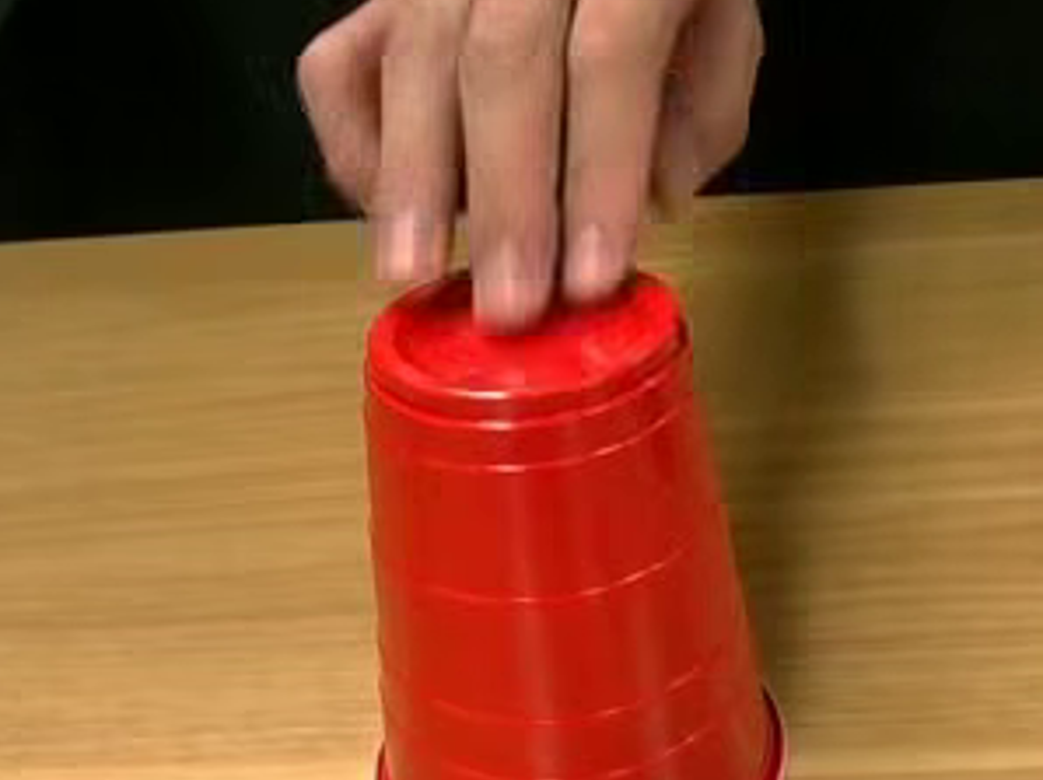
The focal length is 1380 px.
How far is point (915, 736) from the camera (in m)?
0.317
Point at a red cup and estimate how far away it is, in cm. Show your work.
Pixel: (586, 736)
Edge pixels: (379, 599), (736, 586)
Size in the image = √((736 - 379)² + (599 - 586)²) = 357 px
Physical size ≈ 7.2 cm
Distance from the camera = focal length × physical size / size in the image = 1380 × 7.2 / 357 = 27.8 cm
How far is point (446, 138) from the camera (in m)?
0.258
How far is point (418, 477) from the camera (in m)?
0.251
